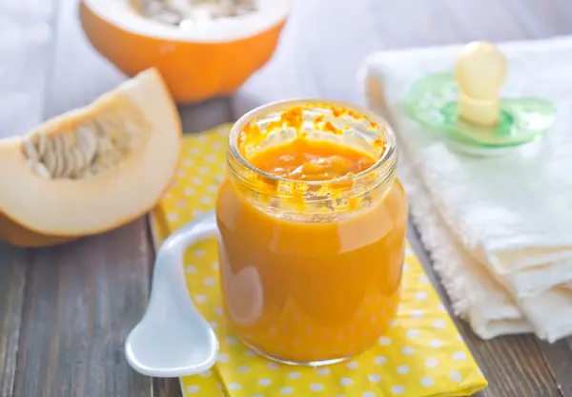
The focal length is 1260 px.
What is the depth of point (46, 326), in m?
0.411
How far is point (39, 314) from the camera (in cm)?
41.6
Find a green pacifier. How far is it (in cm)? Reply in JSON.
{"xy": [477, 105], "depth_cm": 46.9}
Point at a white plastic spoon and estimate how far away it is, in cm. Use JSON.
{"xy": [173, 315], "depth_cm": 39.9}
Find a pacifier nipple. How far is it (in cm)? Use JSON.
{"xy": [480, 83], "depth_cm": 46.4}
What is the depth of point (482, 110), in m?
0.469
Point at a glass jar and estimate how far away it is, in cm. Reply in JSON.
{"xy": [312, 240], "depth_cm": 37.5}
